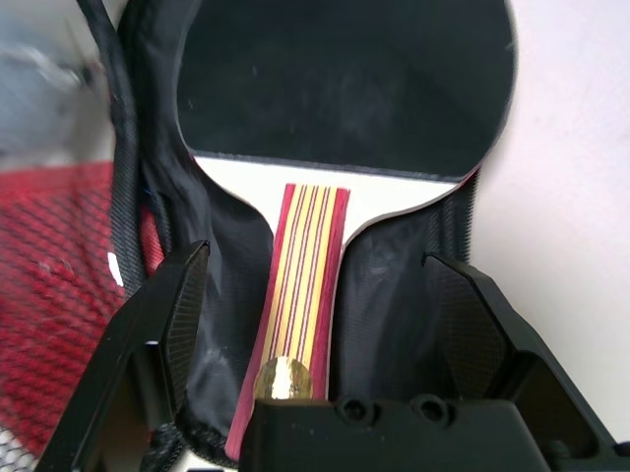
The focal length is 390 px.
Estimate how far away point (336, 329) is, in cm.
15.9
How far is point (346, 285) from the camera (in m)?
0.161
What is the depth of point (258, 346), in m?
0.148
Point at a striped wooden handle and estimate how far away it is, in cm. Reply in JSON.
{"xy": [291, 351], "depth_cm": 14.4}
